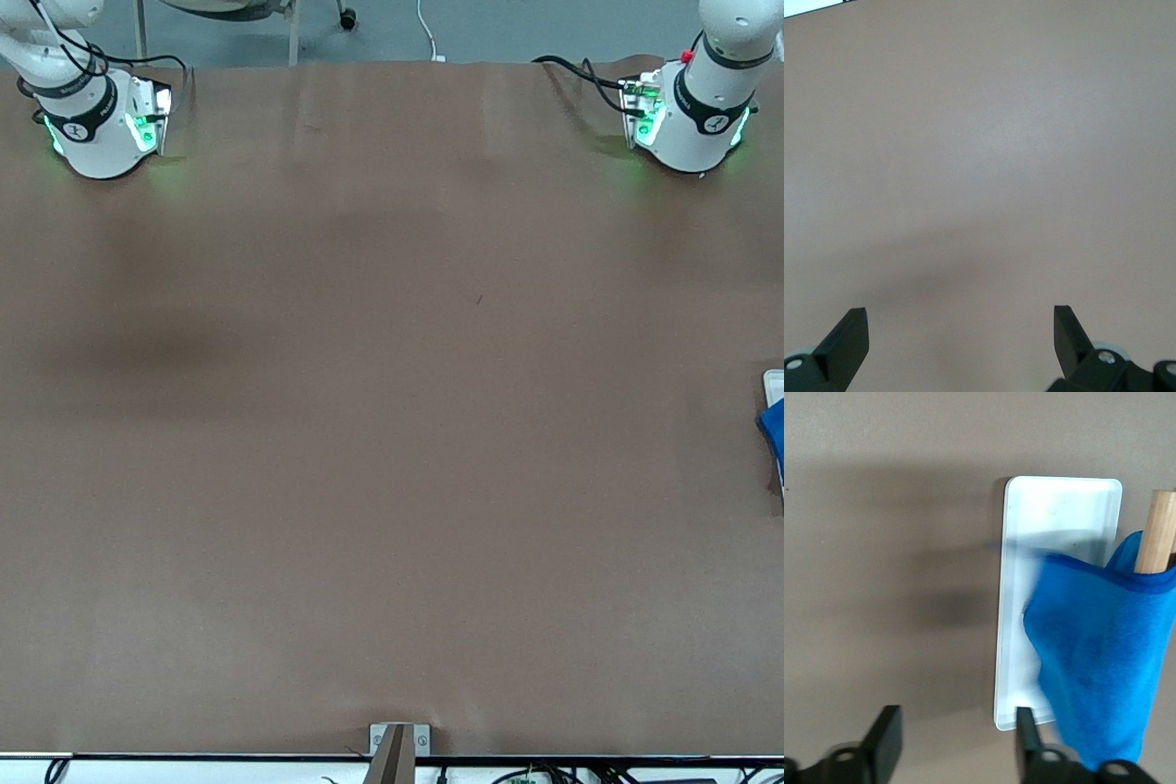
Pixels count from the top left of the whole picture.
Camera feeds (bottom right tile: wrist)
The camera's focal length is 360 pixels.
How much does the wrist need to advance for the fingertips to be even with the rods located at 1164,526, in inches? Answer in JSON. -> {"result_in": 1.0}
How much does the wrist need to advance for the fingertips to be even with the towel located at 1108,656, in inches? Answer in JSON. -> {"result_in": 2.0}
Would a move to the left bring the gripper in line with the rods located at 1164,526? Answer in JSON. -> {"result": false}
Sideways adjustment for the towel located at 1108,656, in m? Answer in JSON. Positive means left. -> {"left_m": -0.086}
